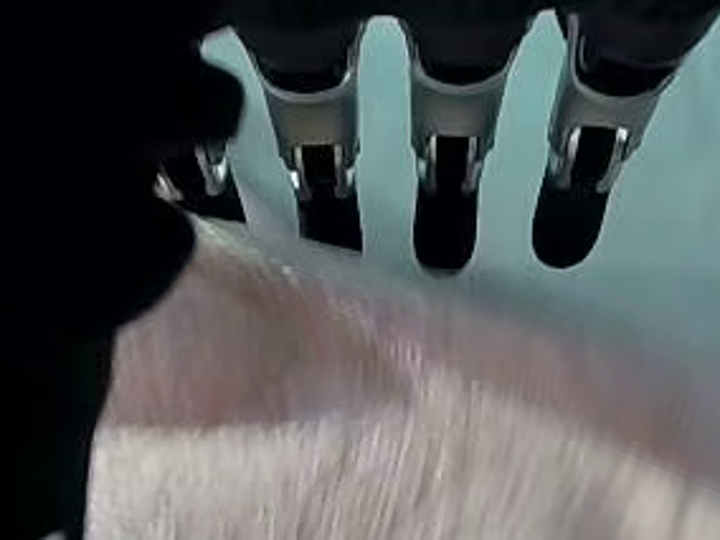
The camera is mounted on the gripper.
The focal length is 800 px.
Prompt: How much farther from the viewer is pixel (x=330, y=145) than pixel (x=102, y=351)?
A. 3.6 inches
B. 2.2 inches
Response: A

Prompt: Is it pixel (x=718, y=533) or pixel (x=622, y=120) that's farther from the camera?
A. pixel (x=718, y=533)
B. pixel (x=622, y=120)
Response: A

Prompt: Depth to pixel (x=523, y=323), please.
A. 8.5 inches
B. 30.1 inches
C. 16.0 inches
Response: A

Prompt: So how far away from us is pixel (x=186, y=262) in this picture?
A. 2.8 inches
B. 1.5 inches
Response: A

